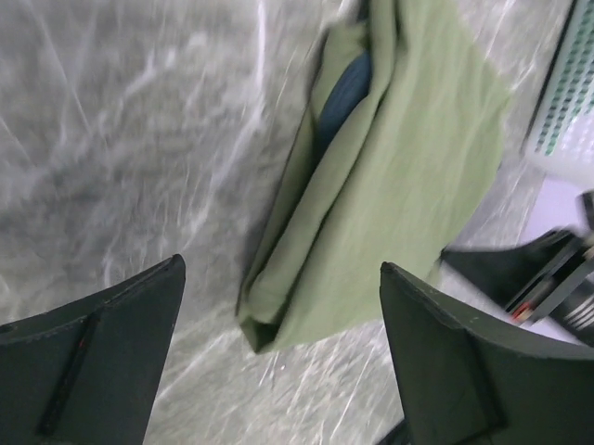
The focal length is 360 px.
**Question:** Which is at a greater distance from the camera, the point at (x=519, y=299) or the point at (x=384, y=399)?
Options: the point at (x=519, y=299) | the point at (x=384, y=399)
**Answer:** the point at (x=384, y=399)

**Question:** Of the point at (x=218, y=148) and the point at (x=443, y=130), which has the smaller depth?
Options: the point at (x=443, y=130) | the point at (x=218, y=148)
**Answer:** the point at (x=218, y=148)

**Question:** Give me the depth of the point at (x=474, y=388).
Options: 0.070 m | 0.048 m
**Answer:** 0.070 m

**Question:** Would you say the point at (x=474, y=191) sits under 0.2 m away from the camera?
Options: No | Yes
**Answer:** No

